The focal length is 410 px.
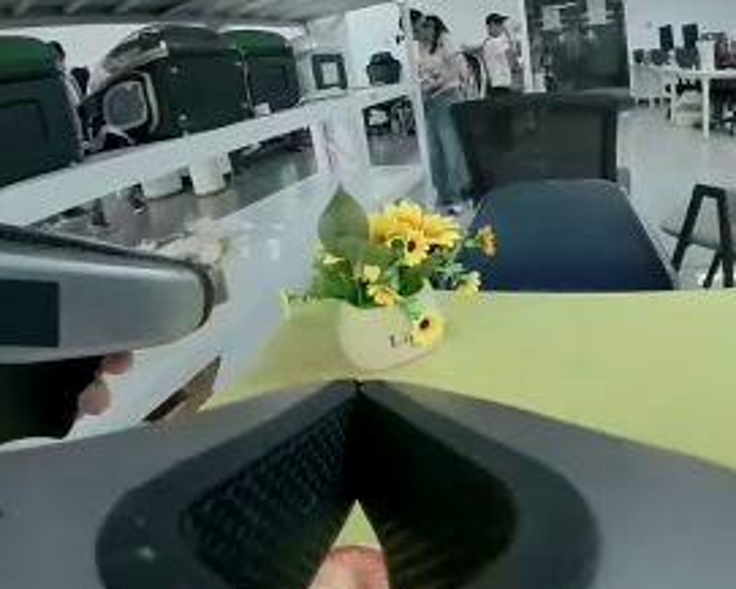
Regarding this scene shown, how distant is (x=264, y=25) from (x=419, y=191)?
3.727 feet

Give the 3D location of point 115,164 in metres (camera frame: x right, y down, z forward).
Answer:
(-0.391, -0.183, 0.545)

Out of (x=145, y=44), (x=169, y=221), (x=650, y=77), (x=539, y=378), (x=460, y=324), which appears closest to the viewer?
(x=539, y=378)

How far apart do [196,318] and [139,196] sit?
4274mm

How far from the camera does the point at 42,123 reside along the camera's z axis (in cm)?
53.5

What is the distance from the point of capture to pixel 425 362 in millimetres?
483

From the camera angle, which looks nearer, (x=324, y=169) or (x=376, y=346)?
(x=376, y=346)

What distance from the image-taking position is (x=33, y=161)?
53.5cm

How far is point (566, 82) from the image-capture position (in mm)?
4792

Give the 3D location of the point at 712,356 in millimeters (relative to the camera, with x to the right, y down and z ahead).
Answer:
(370, 88, 384)

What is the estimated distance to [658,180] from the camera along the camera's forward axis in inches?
108.87

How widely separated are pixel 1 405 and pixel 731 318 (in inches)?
25.24

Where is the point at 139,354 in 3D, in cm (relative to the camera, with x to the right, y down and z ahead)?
(-43.4, 13.1, 75.0)

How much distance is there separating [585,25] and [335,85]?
5.058 meters

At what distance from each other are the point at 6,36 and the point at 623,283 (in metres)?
1.200

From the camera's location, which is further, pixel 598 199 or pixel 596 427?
pixel 598 199

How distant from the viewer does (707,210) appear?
3.927ft

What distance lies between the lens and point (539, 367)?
0.443 m

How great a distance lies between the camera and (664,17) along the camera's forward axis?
4.019m

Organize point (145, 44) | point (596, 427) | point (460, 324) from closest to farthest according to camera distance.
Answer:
point (596, 427), point (460, 324), point (145, 44)

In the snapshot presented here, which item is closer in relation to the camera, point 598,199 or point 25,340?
point 25,340

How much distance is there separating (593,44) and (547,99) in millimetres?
5114

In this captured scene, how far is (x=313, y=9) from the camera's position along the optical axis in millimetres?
1524
